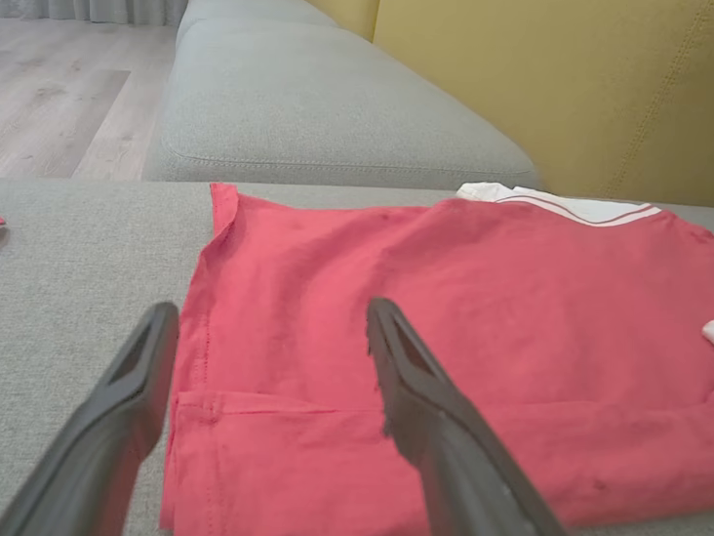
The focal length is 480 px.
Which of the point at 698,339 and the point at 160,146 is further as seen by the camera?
the point at 160,146

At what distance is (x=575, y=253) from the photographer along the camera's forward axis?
0.380m

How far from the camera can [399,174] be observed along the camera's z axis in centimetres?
64.4

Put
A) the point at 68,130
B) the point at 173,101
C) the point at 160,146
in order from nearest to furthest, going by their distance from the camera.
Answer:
1. the point at 160,146
2. the point at 173,101
3. the point at 68,130

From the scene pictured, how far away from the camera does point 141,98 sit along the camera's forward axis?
5.967 ft

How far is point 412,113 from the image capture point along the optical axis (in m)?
0.751

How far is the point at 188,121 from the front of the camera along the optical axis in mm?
630

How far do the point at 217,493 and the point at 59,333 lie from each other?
134 millimetres

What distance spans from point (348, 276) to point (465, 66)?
0.859 metres

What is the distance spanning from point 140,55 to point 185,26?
1.151 metres

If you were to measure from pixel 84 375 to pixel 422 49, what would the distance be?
1200 mm

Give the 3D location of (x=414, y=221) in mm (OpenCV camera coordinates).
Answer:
(40, -35, 365)

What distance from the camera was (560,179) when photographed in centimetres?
77.2

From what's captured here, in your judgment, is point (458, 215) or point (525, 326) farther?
point (458, 215)

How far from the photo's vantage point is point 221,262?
27.9 centimetres

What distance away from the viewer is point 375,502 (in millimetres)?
181

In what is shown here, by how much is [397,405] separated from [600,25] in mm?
786

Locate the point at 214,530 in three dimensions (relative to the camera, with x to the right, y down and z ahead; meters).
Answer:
(-0.050, 0.093, 0.159)

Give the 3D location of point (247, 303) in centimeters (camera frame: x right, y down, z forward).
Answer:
(-6.0, 1.9, 25.4)

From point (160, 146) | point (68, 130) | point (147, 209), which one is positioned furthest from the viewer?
point (68, 130)

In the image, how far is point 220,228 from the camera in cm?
30.0

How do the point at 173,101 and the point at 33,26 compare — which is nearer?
the point at 173,101

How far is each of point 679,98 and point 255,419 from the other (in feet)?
2.203
